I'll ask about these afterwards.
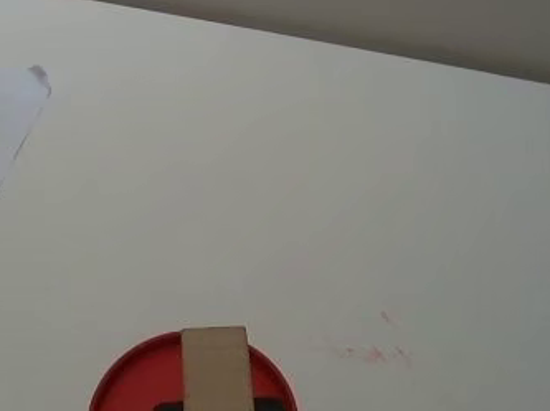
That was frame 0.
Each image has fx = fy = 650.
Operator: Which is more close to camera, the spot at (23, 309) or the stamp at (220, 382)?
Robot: the stamp at (220, 382)
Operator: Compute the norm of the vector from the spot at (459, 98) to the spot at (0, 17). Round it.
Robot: 24 centimeters
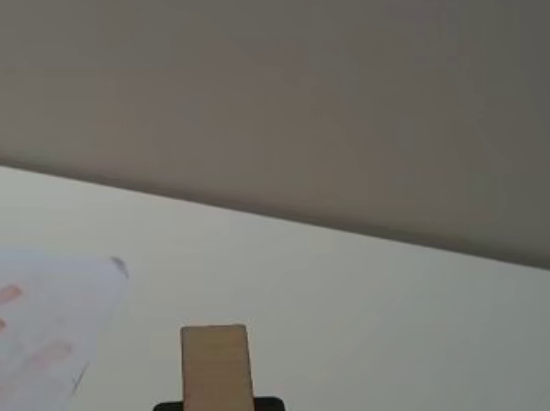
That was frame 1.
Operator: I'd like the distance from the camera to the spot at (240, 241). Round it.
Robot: 40 centimeters
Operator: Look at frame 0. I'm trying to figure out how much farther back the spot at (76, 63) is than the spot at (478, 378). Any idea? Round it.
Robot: 10 centimeters
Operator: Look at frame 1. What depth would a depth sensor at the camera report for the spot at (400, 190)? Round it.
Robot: 40 centimeters
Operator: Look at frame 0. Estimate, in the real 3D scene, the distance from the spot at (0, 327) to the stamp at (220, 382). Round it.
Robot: 10 centimeters
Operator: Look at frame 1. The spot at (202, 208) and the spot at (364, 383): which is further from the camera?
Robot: the spot at (202, 208)
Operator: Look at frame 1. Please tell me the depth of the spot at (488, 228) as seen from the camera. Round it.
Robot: 40 centimeters
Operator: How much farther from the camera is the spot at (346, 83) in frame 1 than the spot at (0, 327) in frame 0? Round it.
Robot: 15 centimeters
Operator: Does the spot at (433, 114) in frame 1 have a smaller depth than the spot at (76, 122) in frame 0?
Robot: no
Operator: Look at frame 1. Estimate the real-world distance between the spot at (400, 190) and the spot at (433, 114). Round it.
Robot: 5 centimeters
